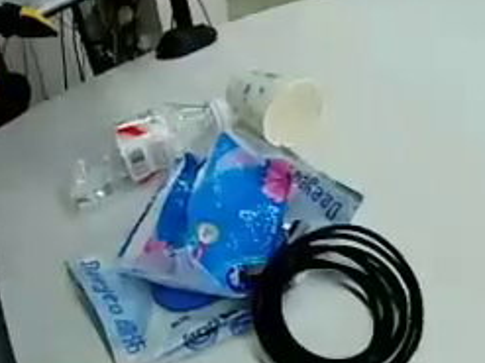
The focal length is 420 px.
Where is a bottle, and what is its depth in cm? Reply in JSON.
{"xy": [148, 144], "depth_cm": 35.4}
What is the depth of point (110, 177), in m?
0.392
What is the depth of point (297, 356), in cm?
23.1
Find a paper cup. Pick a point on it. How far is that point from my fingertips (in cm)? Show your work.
Where the fingertips would meet: pixel (328, 353), depth: about 12.8 cm
Paper cup: pixel (275, 104), depth: about 37.2 cm
Ahead = object depth - fingertip depth = 37.2 - 12.8 = 24.4 cm
Right of the fingertips: about -2.7 cm
Down from the fingertips: about -12.7 cm
Straight-line distance = sqrt(ahead^2 + right^2 + down^2) = sqrt(24.4^2 + (-2.7)^2 + (-12.7)^2) = 27.6 cm
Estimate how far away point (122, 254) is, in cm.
28.3
